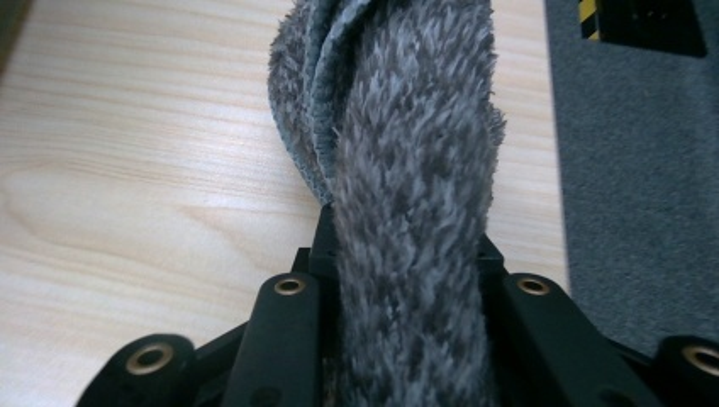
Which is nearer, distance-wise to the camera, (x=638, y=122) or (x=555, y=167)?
(x=555, y=167)

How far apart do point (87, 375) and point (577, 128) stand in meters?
1.06

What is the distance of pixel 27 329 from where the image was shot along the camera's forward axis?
0.391ft

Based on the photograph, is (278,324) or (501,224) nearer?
(278,324)

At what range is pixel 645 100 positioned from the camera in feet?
3.20

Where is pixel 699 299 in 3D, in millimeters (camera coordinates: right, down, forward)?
(703, 199, 757)

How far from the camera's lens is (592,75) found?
100.6cm

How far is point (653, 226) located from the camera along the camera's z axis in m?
0.82

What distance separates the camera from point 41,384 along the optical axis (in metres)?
0.11

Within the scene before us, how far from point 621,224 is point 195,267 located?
94.9 cm

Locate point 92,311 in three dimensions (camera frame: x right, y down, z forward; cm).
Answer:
(-8.9, 3.6, 12.2)

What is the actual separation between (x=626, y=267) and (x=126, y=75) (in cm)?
93.6

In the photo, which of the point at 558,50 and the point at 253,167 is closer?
the point at 253,167

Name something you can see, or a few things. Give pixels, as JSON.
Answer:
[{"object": "cloth", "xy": [407, 170]}]

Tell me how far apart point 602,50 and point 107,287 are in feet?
4.26

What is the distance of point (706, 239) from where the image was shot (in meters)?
0.81

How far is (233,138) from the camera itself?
0.15m

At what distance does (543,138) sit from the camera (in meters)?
0.16
